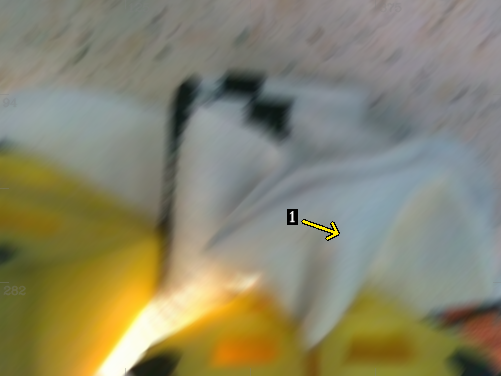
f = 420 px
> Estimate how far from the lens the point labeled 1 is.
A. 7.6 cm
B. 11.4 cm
A. 7.6 cm
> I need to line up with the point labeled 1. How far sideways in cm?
0.4 cm right
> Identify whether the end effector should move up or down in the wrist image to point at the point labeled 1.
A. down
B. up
B. up
